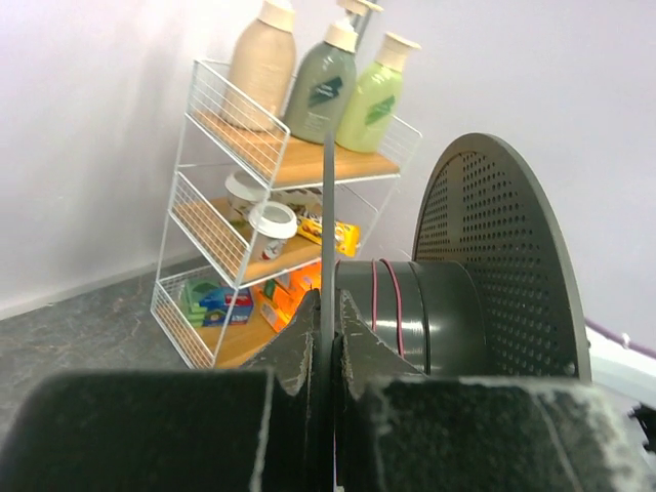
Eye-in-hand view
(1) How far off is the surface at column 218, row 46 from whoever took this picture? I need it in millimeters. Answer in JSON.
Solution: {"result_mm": 687}
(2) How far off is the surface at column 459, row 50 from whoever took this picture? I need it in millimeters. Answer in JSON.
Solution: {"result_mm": 787}
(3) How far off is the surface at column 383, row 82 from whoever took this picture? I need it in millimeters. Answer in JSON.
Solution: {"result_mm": 608}
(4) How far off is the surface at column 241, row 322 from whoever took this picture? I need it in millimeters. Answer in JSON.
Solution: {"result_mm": 808}
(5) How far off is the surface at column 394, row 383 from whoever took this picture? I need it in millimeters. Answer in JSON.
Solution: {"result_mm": 32}
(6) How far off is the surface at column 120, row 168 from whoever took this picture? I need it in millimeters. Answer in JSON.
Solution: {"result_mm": 689}
